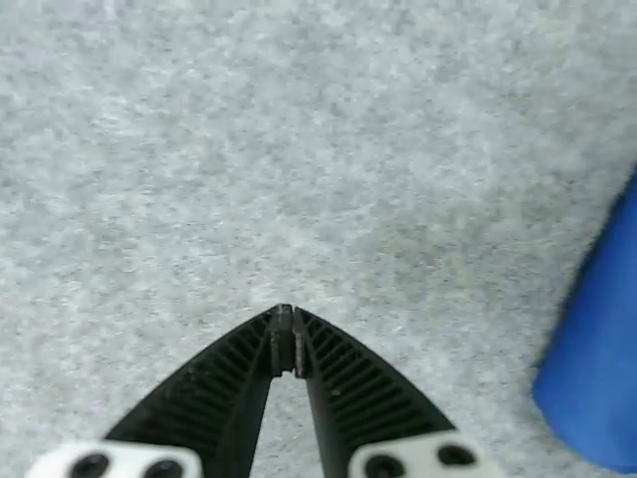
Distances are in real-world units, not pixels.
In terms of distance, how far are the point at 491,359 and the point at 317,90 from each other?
0.13 meters

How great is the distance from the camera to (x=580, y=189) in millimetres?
170

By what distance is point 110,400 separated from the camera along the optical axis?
202 millimetres

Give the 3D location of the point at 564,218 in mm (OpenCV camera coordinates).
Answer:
(98, -6, 173)

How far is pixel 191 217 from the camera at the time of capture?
0.18 meters

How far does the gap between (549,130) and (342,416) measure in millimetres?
135

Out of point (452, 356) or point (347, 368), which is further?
point (452, 356)

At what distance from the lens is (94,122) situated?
0.564ft

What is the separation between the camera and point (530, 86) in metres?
0.16

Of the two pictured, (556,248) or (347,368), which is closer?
(347,368)

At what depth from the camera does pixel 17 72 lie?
0.17 m

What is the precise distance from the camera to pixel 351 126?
0.17 meters

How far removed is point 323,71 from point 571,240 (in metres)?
0.11

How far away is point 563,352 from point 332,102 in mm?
130

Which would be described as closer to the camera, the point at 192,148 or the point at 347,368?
the point at 347,368

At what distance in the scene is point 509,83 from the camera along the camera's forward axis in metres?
0.16

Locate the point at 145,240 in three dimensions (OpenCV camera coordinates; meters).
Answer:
(-0.065, 0.002, 0.183)

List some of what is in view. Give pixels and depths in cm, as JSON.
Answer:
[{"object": "blue shirt", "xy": [597, 368], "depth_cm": 16.5}]
